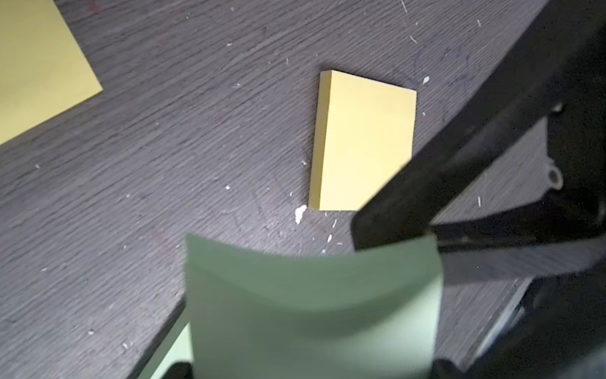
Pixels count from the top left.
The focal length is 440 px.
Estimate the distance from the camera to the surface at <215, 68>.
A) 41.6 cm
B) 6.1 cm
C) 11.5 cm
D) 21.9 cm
D
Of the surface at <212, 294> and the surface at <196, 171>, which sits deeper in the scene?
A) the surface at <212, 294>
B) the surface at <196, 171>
B
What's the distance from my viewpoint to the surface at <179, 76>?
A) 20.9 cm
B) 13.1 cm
A
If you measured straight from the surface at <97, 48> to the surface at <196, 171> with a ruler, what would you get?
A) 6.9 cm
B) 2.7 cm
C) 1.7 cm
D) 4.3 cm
A
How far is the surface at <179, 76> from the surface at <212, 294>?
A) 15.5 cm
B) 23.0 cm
A
